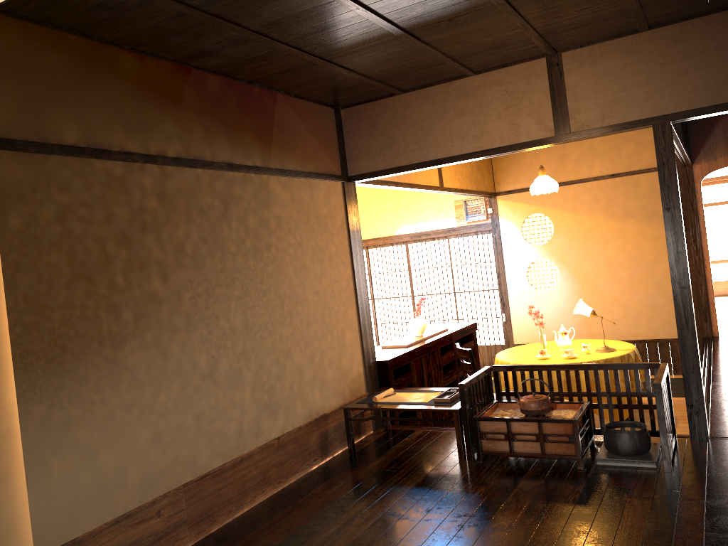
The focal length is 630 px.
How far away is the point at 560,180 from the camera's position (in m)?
8.06

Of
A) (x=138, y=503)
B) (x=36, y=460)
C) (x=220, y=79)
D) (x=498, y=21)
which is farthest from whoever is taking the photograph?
(x=220, y=79)

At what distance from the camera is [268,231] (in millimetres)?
4138

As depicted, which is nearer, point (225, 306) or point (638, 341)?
point (225, 306)

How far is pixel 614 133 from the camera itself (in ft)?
13.6

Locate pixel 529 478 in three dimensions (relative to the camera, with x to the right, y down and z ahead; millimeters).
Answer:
(955, 1294, 3640)

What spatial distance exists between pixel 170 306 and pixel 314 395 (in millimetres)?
1442

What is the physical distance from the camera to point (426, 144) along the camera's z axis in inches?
187

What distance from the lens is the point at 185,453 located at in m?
3.32

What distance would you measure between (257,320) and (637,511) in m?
2.34

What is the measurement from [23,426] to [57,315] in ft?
1.57

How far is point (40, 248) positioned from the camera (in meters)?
2.74

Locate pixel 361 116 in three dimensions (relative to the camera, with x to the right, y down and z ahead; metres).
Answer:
(-0.02, -1.10, 5.01)

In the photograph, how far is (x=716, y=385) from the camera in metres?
5.17

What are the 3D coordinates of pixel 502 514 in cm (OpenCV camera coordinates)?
(70, 132, 321)

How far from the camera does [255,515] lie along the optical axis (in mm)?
3578

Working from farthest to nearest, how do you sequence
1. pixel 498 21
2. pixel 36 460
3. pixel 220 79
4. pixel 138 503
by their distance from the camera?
1. pixel 220 79
2. pixel 498 21
3. pixel 138 503
4. pixel 36 460

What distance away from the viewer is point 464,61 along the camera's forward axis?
13.8 ft

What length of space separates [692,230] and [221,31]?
6.22 metres

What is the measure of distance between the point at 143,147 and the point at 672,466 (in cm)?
341

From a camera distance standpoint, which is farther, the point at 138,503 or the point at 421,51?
the point at 421,51

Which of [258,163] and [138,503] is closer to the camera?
[138,503]

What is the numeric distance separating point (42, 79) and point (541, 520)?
10.3ft
